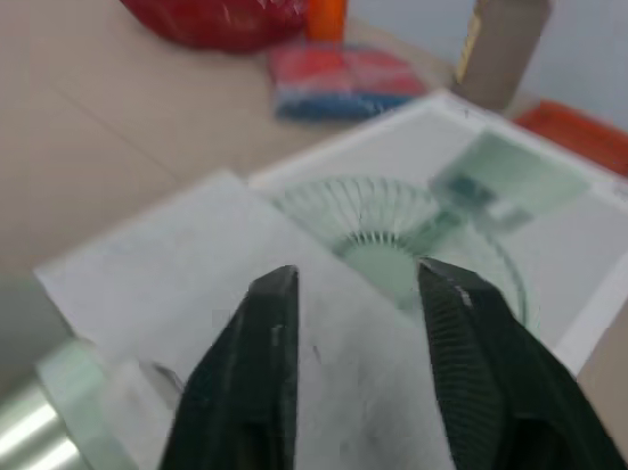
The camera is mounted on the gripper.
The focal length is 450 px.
how far away is pixel (552, 316) from the camera in this shot
[A] 109 millimeters [B] 47 millimeters [C] 166 millimeters [D] 72 millimeters

[C] 166 millimeters

how far away is pixel (597, 290) from the camera in this shot
[A] 179 millimeters [B] 251 millimeters

[A] 179 millimeters

how far away is pixel (241, 213) from the camera in this shot
[A] 184 millimeters [B] 361 millimeters

[A] 184 millimeters

how far away is pixel (385, 455) from the camera in this shot
[A] 68 millimeters [B] 124 millimeters

[B] 124 millimeters

